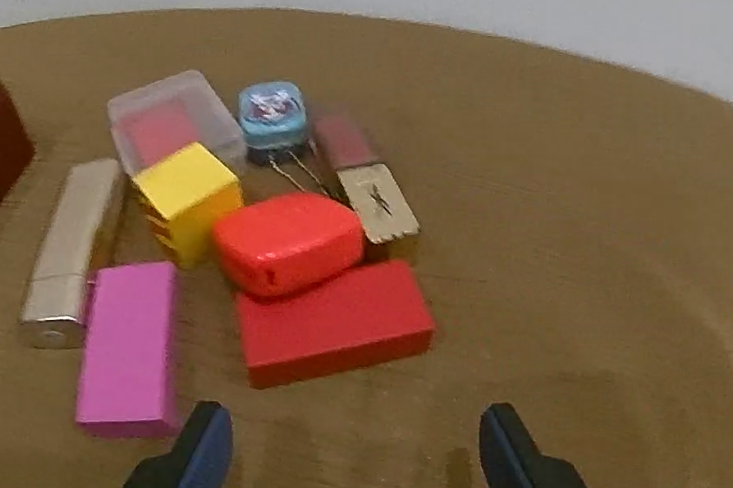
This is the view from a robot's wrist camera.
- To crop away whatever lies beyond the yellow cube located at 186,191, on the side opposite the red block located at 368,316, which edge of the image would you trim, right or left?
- left
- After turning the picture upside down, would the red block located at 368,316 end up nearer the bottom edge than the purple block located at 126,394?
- yes
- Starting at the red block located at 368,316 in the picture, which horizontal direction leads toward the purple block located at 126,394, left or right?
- left
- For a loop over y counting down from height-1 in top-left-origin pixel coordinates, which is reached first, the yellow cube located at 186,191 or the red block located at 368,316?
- the red block
